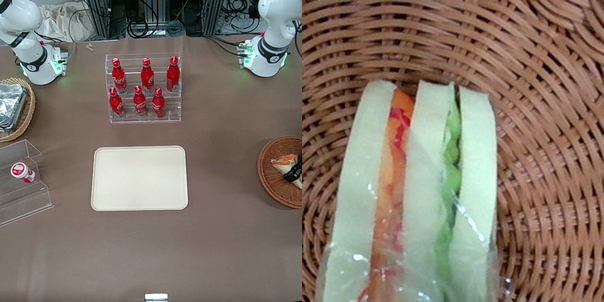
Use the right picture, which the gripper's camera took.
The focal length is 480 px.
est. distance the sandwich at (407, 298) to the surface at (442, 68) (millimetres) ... 100
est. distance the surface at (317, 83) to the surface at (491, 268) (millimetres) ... 109
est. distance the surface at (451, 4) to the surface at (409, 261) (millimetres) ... 106
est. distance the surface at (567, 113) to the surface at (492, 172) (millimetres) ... 53
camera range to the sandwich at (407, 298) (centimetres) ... 13
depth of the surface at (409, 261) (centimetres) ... 13
